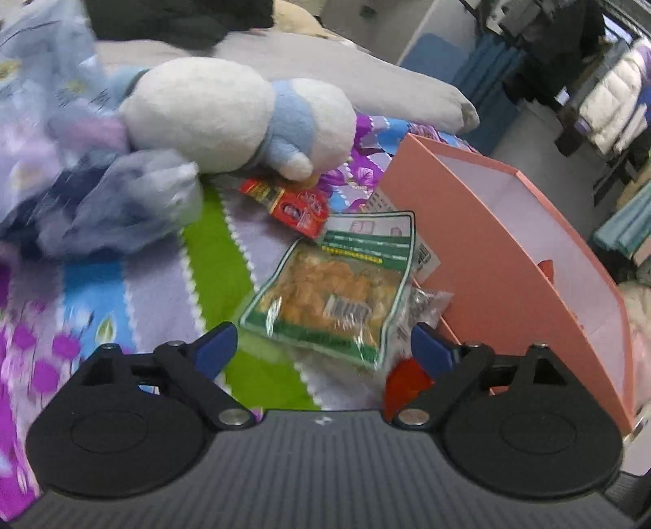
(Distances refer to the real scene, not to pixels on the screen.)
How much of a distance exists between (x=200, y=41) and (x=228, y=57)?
0.205ft

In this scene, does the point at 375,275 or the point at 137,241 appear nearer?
the point at 137,241

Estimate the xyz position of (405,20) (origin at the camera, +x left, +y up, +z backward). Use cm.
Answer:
(-51.8, 154.0, -150.8)

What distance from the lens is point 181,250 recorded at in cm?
20.4

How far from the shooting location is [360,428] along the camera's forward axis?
0.181ft

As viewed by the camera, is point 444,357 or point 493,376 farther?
point 444,357

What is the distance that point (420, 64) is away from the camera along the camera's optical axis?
1.564 meters

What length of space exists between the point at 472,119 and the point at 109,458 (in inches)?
50.03

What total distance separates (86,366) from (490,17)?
2695mm

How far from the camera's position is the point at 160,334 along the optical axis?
16.3cm

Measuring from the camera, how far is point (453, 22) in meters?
1.508

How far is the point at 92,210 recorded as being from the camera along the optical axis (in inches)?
5.47

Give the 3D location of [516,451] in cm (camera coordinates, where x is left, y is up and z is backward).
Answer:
(-3.7, -3.8, -4.1)

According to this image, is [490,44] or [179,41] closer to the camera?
[179,41]

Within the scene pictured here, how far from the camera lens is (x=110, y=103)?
187 mm

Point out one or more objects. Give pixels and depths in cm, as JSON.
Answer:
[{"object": "pink box", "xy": [508, 260], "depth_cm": 18.4}, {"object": "crumpled bluish plastic bag", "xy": [81, 183], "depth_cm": 13.1}, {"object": "grey duvet", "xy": [366, 85], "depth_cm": 54.9}, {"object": "small red packet", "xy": [293, 205], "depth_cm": 25.1}, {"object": "green-edged snack bag", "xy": [337, 291], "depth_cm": 21.0}, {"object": "red foil packet", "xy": [403, 384], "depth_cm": 16.0}]

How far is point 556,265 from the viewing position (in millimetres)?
403

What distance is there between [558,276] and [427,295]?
1.183 feet
